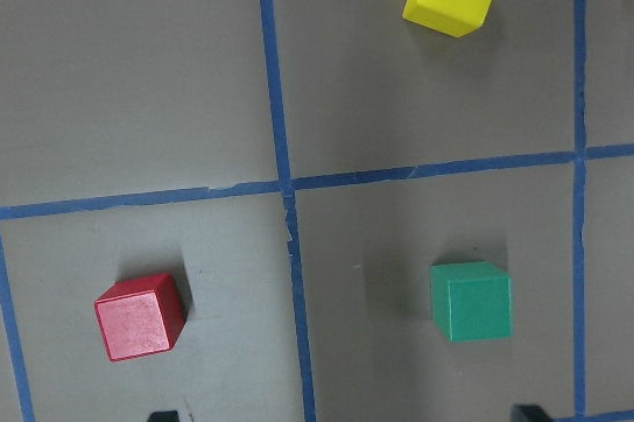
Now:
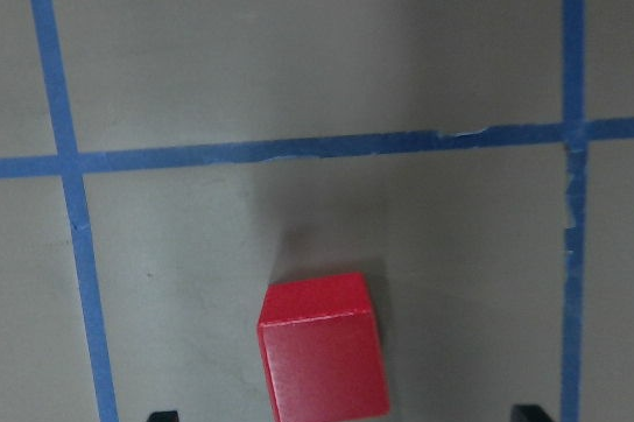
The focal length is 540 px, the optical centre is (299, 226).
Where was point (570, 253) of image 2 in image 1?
[291, 255]
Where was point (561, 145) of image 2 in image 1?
[279, 193]
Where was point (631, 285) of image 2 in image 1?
[330, 272]
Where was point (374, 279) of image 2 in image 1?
[179, 276]
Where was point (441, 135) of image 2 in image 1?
[210, 189]
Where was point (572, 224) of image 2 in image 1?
[290, 238]
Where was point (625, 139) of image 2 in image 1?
[314, 189]
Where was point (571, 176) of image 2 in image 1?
[286, 211]
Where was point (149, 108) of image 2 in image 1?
[36, 180]
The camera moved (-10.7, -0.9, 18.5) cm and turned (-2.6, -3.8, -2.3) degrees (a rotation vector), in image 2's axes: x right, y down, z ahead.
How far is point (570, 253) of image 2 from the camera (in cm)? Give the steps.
Match in image 1: (291, 255)
Lens distortion: small
Without the rotation = (291, 255) rotated by (2.6, 3.8, 2.3) degrees = (326, 231)
Shift in x = 326 − 570 = -244 px
Pixels from centre = 326 − 299 = 27 px
Depth = (focal length × move right − pixels from centre × move ahead) / shift = (540 × (-10.7) − 27 × 18.5) / (-244) = (-5778 − 499.5) / (-244) = -6277.5 / (-244) = 25.7 cm
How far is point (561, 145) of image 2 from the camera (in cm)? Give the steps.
Match in image 1: (279, 193)
Lens distortion: small
Without the rotation = (279, 193) rotated by (2.6, 3.8, 2.3) degrees = (317, 168)
Shift in x = 317 − 561 = -244 px
Pixels from centre = 317 − 299 = 18 px
Depth = (focal length × move right − pixels from centre × move ahead) / shift = (540 × (-10.7) − 18 × 18.5) / (-244) = (-5778 − 333) / (-244) = -6111 / (-244) = 25.0 cm
